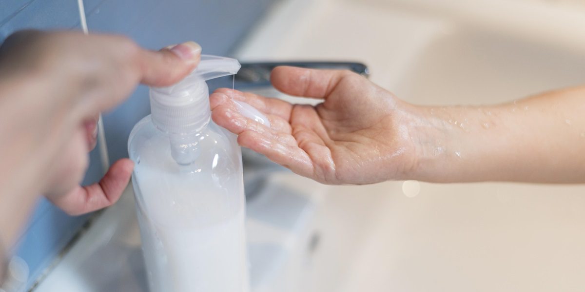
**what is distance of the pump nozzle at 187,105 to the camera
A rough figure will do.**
approx. 19 inches

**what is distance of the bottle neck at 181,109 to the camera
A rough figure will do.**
approx. 19 inches

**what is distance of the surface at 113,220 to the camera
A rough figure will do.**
approx. 24 inches

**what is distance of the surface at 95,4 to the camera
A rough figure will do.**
approx. 22 inches

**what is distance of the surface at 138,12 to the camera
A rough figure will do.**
approx. 23 inches

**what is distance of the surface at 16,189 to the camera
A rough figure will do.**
approx. 15 inches

